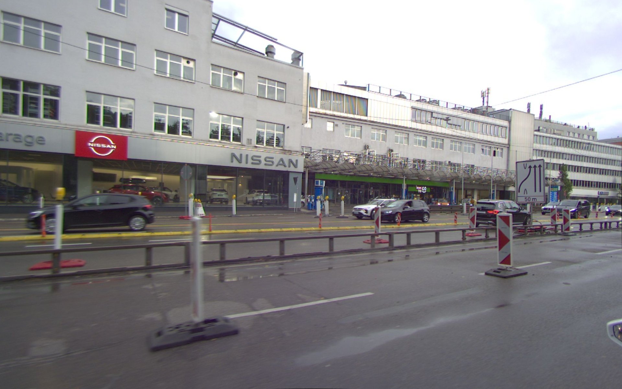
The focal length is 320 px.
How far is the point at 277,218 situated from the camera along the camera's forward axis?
1849 cm

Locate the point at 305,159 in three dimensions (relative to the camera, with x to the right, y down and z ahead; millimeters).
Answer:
(-943, -3970, 35280)

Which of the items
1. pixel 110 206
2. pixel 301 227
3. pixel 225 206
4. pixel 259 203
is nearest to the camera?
pixel 110 206

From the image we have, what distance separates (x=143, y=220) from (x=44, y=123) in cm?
1421

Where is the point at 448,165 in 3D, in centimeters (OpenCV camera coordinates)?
(2208, -485, 5204)

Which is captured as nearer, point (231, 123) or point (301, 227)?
point (301, 227)

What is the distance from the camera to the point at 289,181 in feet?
102

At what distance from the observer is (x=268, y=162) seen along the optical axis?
29.5 metres

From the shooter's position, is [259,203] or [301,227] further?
[259,203]

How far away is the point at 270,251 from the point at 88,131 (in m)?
20.2

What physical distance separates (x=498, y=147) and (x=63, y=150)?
74.9 m

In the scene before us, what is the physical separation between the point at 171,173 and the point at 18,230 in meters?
32.8

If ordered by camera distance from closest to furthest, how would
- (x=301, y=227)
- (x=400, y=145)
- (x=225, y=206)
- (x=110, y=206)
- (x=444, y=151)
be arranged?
(x=110, y=206) < (x=301, y=227) < (x=225, y=206) < (x=400, y=145) < (x=444, y=151)

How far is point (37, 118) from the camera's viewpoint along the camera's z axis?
20.2m

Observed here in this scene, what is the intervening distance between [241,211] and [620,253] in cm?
2209

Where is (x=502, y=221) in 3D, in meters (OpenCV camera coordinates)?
(4.04, 0.51, 6.80)

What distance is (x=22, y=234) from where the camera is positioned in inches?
382

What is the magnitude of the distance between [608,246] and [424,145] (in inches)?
1794

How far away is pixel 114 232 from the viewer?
10.8 metres

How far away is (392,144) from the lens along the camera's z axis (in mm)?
50919

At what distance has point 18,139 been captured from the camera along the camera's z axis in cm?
1970

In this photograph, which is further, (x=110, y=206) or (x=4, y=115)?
(x=4, y=115)

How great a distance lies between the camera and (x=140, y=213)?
1243 cm
